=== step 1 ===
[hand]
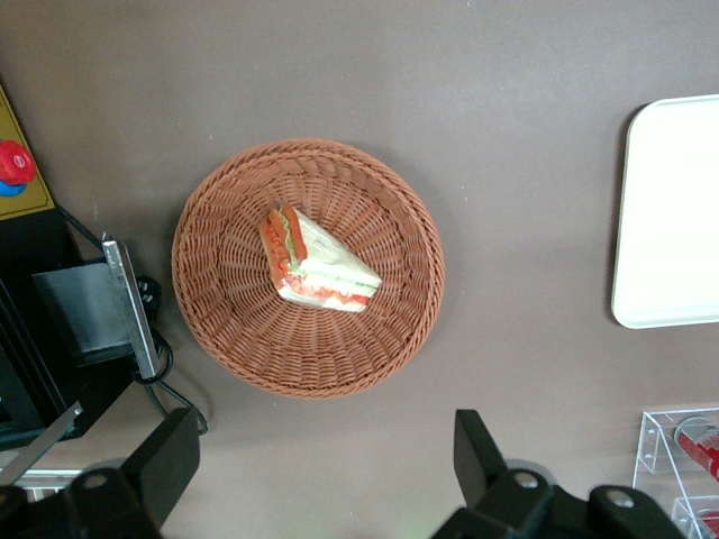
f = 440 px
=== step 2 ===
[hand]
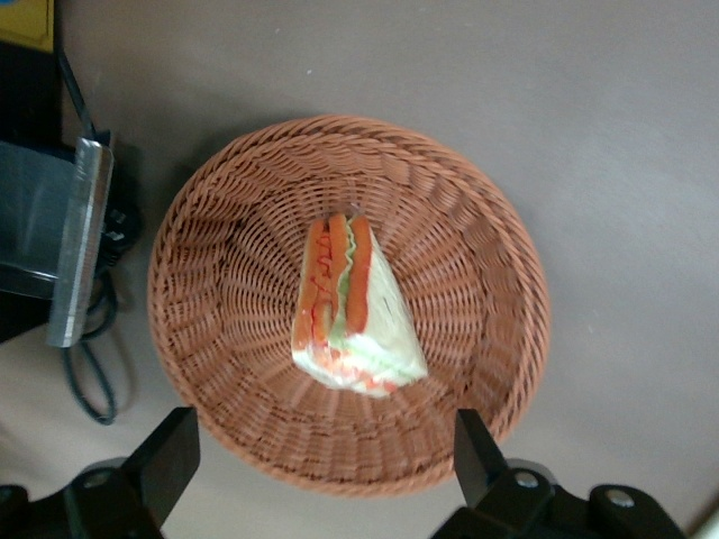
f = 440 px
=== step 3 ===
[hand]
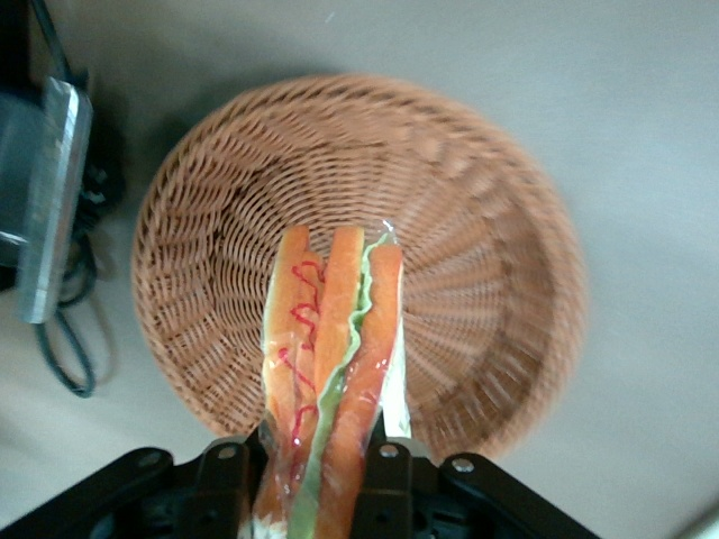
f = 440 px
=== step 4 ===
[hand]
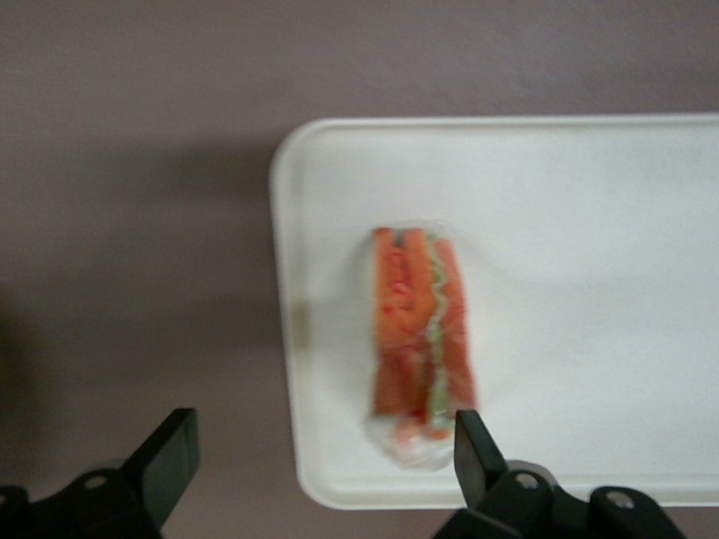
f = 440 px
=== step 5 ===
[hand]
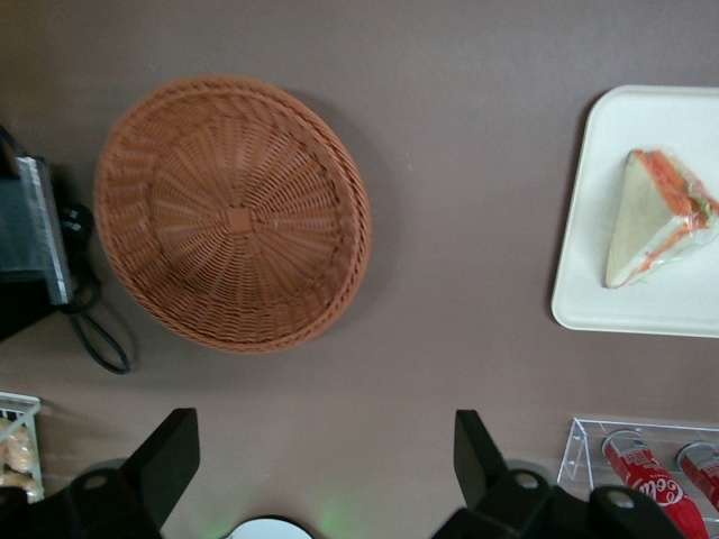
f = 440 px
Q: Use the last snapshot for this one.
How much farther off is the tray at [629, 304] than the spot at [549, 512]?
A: 0.410 meters.
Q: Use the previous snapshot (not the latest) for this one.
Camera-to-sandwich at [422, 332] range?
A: 0.195 meters.
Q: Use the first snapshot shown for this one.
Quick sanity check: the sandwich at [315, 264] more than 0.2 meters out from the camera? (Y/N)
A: Y.
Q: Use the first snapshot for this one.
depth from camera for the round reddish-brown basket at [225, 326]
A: 0.516 meters.
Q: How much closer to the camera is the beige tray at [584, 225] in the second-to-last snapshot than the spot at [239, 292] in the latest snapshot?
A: 0.273 meters.
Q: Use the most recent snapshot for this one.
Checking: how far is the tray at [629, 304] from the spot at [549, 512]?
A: 0.492 meters.
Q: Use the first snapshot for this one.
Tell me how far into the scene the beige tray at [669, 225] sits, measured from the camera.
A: 0.507 meters.
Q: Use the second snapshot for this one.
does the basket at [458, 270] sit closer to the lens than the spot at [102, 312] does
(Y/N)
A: Y.
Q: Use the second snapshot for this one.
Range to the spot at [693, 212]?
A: 0.309 meters.
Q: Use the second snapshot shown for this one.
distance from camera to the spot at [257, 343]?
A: 0.373 meters.
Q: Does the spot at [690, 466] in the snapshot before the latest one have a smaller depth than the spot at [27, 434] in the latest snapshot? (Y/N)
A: Y.
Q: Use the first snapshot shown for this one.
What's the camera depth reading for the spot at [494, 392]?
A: 0.578 meters.
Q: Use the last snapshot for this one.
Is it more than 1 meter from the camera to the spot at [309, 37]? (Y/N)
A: N.
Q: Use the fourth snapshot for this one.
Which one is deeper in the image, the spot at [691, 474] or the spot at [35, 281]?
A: The spot at [691, 474].
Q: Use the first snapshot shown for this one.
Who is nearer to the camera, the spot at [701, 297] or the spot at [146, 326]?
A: The spot at [146, 326].
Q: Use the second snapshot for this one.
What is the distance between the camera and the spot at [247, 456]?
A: 0.359 meters.
